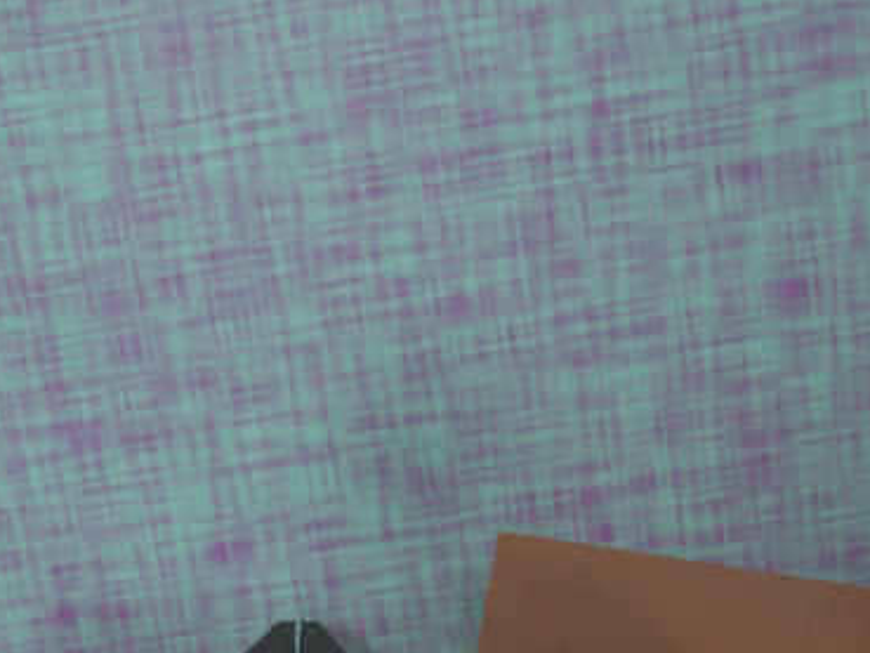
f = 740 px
<question>Quick one: gripper-relative move to point (661, 496), all three components?</question>
<answer>0.085 metres to the right, 0.022 metres up, 0.023 metres forward</answer>
<question>Quick one: gripper-relative move to point (331, 434), all three components?</question>
<answer>0.007 metres to the right, 0.037 metres up, 0.023 metres forward</answer>
